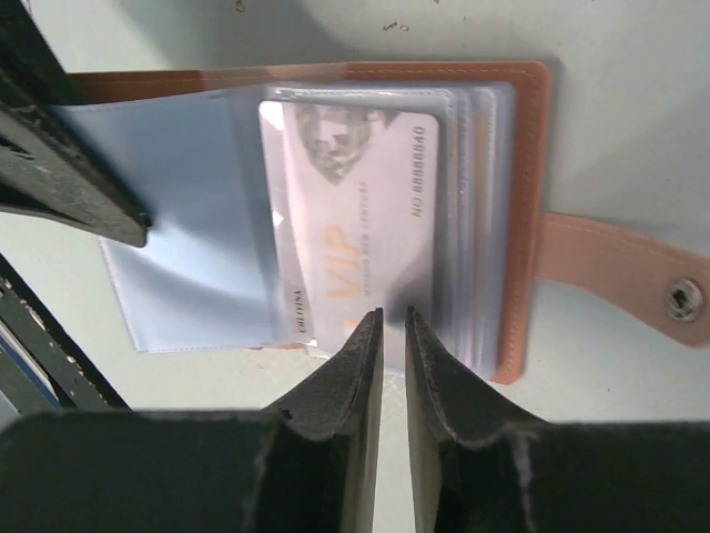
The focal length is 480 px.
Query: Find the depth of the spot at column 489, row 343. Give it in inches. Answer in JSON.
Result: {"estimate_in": 5.9}
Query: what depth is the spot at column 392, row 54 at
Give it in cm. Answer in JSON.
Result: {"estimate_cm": 14.3}
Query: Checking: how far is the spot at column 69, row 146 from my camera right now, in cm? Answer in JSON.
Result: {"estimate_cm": 13.2}
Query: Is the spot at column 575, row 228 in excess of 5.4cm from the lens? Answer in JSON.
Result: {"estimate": true}
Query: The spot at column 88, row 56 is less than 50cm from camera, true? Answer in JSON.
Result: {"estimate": true}
